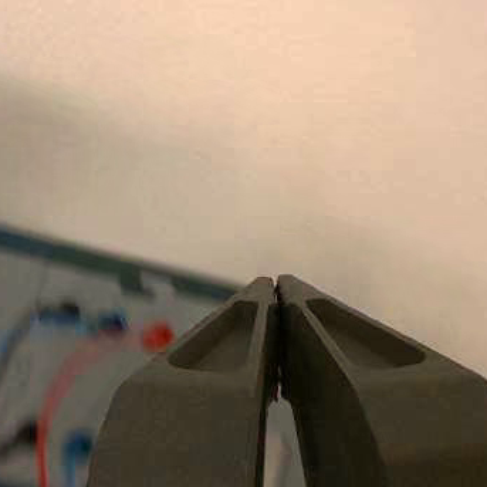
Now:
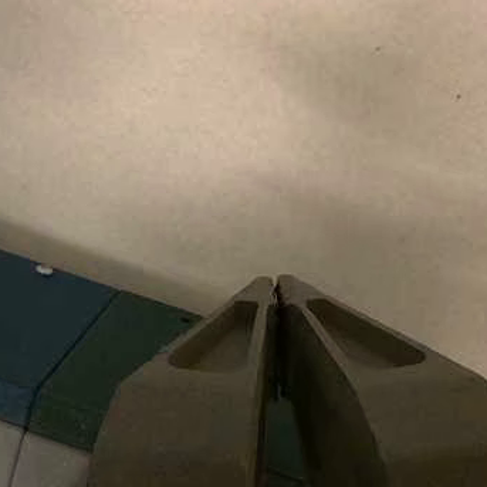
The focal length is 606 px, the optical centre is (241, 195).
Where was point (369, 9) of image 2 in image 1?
[212, 91]
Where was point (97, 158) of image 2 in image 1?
[73, 178]
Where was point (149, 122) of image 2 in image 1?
[102, 156]
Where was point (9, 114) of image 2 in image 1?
[25, 160]
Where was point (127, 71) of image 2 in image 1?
[90, 132]
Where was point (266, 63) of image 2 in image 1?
[162, 121]
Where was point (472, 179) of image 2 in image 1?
[274, 166]
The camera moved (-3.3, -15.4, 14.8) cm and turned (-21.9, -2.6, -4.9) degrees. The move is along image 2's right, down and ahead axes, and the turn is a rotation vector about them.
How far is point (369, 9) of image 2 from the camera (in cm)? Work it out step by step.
In image 1: (212, 91)
Lens distortion: small
Without the rotation = (212, 91) rotated by (21.9, 2.6, 4.9) degrees = (259, -179)
Parallax in y = -179 - 9 = -188 px
Pixels from centre = -179 - 195 = -374 px
Depth = (focal length · move down - pixels from centre · move ahead) / parallax = (606 · (-15.4) - (-374) · 14.8) / (-188) = (-9332.4 - (-5535.2)) / (-188) = -3797.2 / (-188) = 20.2 cm
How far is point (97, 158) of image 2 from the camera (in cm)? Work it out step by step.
In image 1: (73, 178)
Lens distortion: small
Without the rotation = (73, 178) rotated by (21.9, 2.6, 4.9) degrees = (101, -82)
Parallax in y = -82 - 158 = -240 px
Pixels from centre = -82 - 195 = -277 px
Depth = (focal length · move down - pixels from centre · move ahead) / parallax = (606 · (-15.4) - (-277) · 14.8) / (-240) = (-9332.4 - (-4099.6)) / (-240) = -5232.8 / (-240) = 21.8 cm
